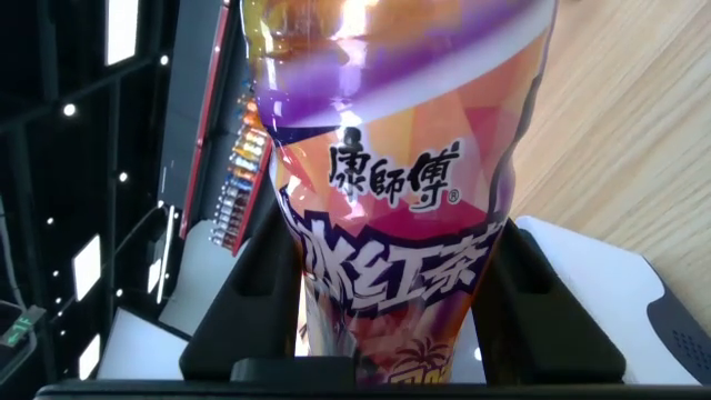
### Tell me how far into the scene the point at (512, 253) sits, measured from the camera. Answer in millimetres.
92 millimetres.

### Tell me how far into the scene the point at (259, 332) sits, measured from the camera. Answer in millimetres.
71 millimetres.

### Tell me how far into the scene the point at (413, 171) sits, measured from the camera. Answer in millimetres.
66 millimetres.

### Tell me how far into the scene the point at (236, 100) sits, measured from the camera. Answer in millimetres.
1919 millimetres.

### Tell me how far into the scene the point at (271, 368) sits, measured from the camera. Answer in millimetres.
60 millimetres.

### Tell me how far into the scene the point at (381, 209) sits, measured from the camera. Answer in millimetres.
69 millimetres.

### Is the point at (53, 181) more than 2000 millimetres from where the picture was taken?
Yes.

